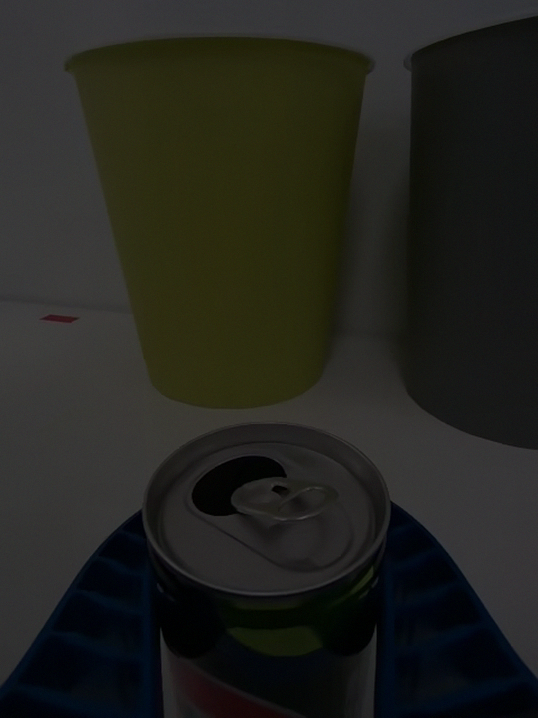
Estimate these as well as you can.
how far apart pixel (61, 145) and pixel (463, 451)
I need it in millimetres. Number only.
494

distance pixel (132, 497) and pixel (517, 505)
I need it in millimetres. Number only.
209

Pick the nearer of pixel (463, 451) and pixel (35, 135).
pixel (463, 451)

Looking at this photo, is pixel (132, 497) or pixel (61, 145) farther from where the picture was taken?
pixel (61, 145)

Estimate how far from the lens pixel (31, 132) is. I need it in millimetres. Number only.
475

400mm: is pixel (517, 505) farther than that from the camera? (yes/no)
No.

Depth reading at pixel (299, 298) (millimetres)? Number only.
305

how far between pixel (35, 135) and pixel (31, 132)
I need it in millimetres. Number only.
4

